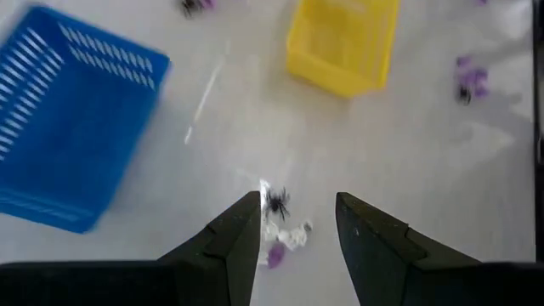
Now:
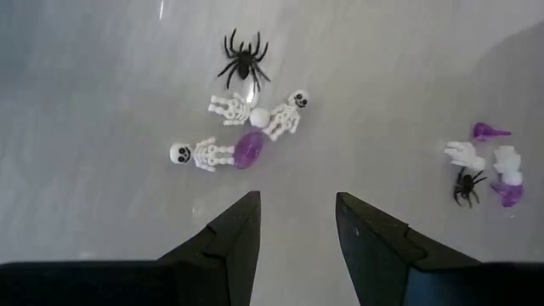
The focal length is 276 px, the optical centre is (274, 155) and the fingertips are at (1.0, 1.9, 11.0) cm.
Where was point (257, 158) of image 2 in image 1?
[281, 262]
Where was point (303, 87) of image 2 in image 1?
[309, 218]
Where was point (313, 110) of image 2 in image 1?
[315, 233]
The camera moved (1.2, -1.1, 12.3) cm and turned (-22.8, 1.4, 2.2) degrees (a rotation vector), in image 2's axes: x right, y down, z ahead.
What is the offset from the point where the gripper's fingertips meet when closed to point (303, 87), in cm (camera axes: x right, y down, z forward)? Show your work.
In image 1: (309, 218)
Lens distortion: small
Without the rotation = (309, 218) rotated by (22.8, -1.4, -2.2) degrees = (302, 105)
Disparity in y = 105 - 87 = 18 px
Pixels from centre = 105 - 155 = -50 px
Depth = (focal length * move down - pixels from centre * move ahead) / disparity = (276 * (-1.1) - (-50) * 12.3) / 18 = (-303.6 - (-615)) / 18 = 311.4 / 18 = 17.3 cm
Right of the camera = (x - centre x) * depth / focal length = (303 - 274) * 17.3 / 276 = 1.8 cm
Down from the camera = (y - centre y) * depth / focal length = (87 - 155) * 17.3 / 276 = -4.3 cm
From the fingertips = (right, down, depth) - fingertips = (1.8, -4.3, 17.3) - (1.0, 1.9, 11.0) = (0.8, -6.2, 6.3) cm
Between the fingers? no
